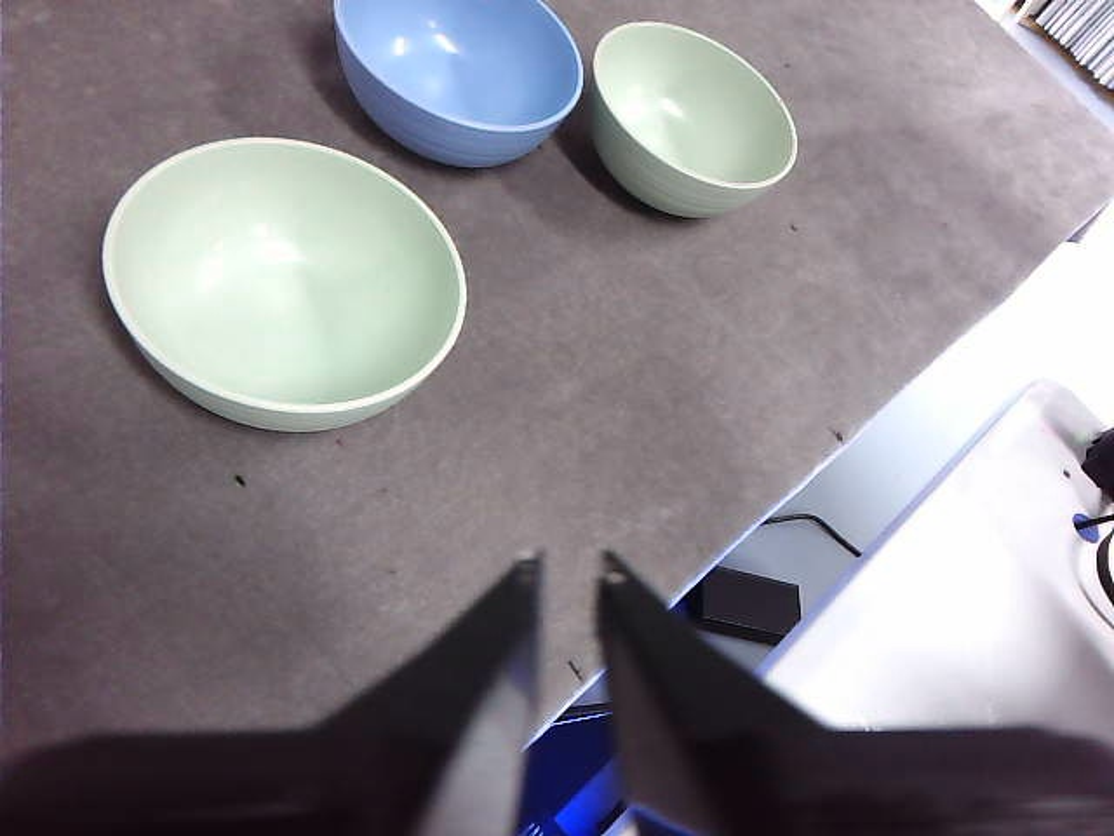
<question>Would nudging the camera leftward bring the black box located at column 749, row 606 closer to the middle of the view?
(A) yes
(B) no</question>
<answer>B</answer>
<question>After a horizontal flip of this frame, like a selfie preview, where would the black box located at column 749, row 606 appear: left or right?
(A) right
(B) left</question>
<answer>B</answer>
